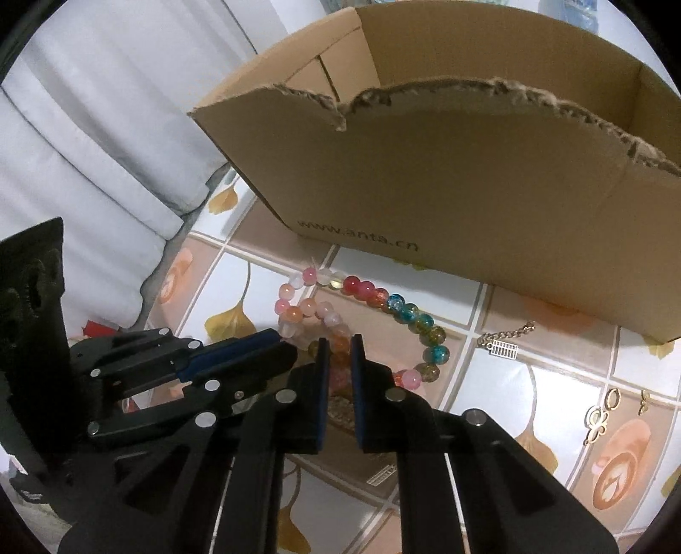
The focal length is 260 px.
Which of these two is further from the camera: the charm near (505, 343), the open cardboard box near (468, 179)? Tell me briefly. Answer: Farther: the charm
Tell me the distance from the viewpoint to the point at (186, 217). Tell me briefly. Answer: Somewhere near 112.5 centimetres.
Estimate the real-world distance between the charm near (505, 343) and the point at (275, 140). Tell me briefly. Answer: I get 14.2 centimetres.
